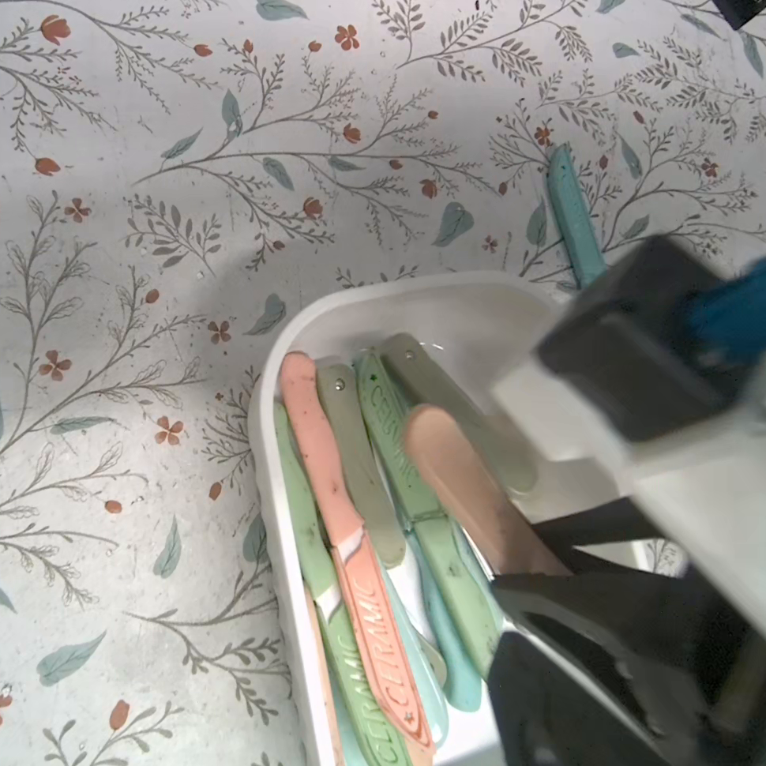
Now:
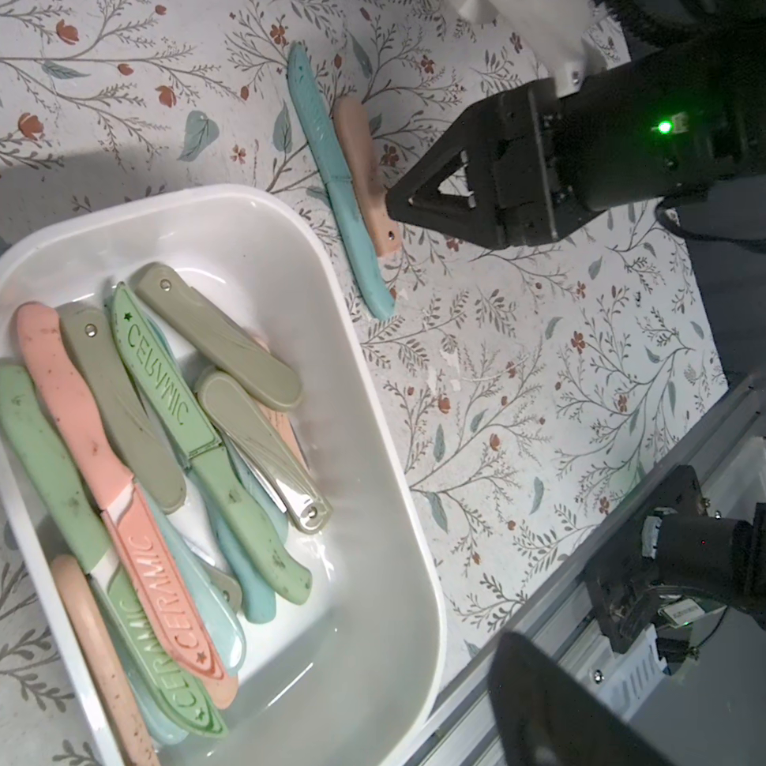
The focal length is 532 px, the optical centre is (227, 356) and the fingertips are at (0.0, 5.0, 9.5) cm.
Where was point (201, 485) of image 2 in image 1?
[419, 551]
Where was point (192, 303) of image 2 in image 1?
[432, 375]
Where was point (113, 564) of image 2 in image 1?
[335, 599]
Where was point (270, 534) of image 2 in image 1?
[486, 619]
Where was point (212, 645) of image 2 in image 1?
[422, 709]
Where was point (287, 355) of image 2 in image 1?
[521, 443]
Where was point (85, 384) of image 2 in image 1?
[331, 431]
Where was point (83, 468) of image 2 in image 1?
[321, 504]
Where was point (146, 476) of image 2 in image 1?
[371, 527]
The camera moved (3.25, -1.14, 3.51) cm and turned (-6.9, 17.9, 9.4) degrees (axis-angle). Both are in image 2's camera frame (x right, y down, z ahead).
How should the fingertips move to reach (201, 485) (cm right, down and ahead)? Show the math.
Same point in image 1: (419, 551)
Lens distortion: small
With the camera's turn undone = (419, 551) rotated by (6.9, -17.9, -9.4) degrees = (263, 453)
Parallax in x = 263 − 201 = 62 px
Pixels from centre = 263 − 227 = 36 px
Depth = (focal length × move right − pixels from centre × move ahead) / parallax = (532 × 3.25 − 36 × 3.51) / 62 = (1729 − 126.36) / 62 = 1602.64 / 62 = 25.8 cm
Right of the camera ≈ -1.2 cm
Down from the camera ≈ 5.9 cm
From the fingertips = (right, down, depth) − fingertips = (-1.2, 5.9, 25.8) − (0.0, 5.0, 9.5) = (-1.2, 0.9, 16.3) cm
Would the fingertips close on that exact spot? no
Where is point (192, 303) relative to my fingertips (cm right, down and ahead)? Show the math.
Same point in image 1: (432, 375)
Lens distortion: small
With the camera's turn undone = (432, 375) rotated by (6.9, -17.9, -9.4) degrees = (253, 293)
Parallax in x = 253 − 192 = 61 px
Pixels from centre = 253 − 227 = 26 px
Depth = (focal length × move right − pixels from centre × move ahead) / parallax = (532 × 3.25 − 26 × 3.51) / 61 = (1729 − 91.26) / 61 = 1637.74 / 61 = 26.8 cm
Right of the camera ≈ -1.8 cm
Down from the camera ≈ -2.5 cm
From the fingertips = (right, down, depth) − fingertips = (-1.8, -2.5, 26.8) − (0.0, 5.0, 9.5) = (-1.8, -7.5, 17.3) cm
Would the fingertips close on that exact spot? no
